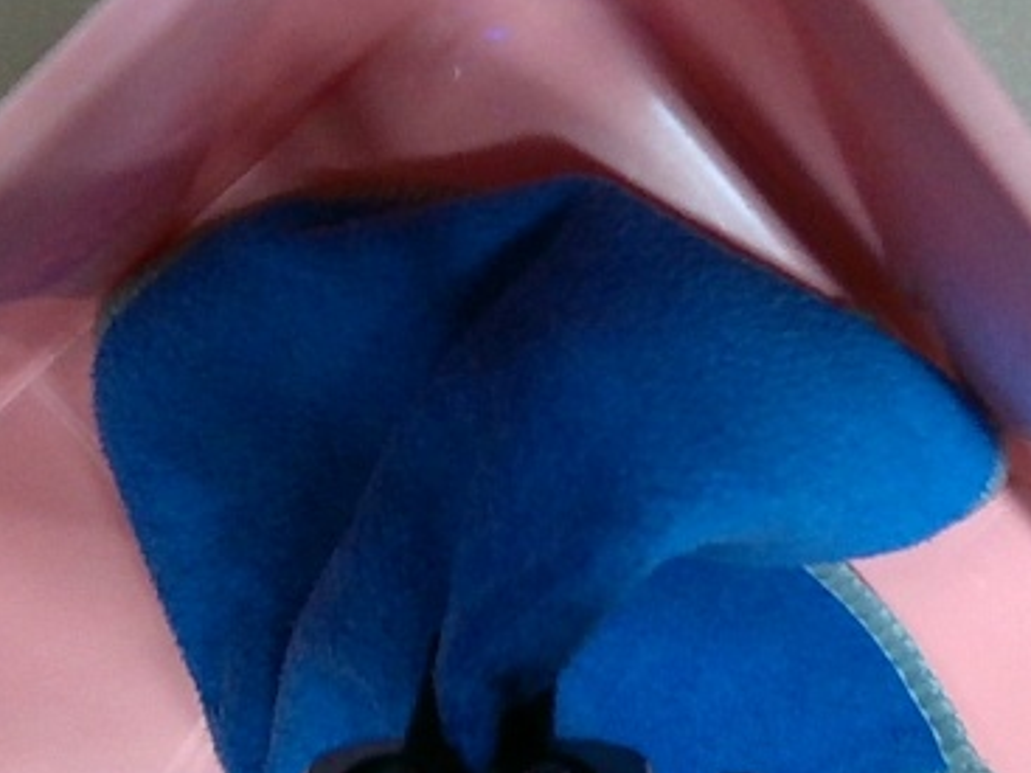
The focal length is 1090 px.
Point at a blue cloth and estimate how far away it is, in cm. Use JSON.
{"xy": [526, 434], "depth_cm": 14.0}
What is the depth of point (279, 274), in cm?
16.2
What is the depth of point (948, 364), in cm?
17.4
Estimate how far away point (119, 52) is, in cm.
7.8
